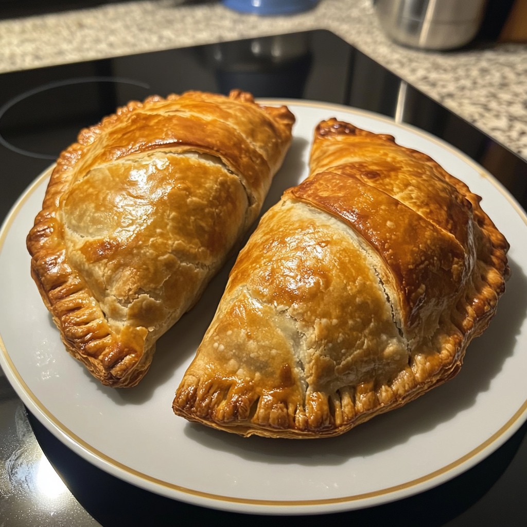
**Question:** Say how far the surface at [335, 413] is from the flaky pastry crust near [347, 295].
[1] 21 millimeters
[2] 50 millimeters
[3] 32 millimeters
**Answer:** 2

**Question:** Find the real distance, not the image one, between the surface at [73, 424] and the surface at [124, 201].
[1] 70 millimeters
[2] 105 millimeters
**Answer:** 2

**Question:** From the camera's point of view, is the flaky pastry crust near [347, 295] more than 200 millimeters away?
[1] Yes
[2] No
**Answer:** 1

**Question:** What's the distance from my viewpoint to the surface at [335, 413]?
[1] 177 millimeters
[2] 324 millimeters
**Answer:** 2

**Question:** Checking: how far is the surface at [124, 201] from my camera right now?
[1] 361 millimeters
[2] 208 millimeters
**Answer:** 1

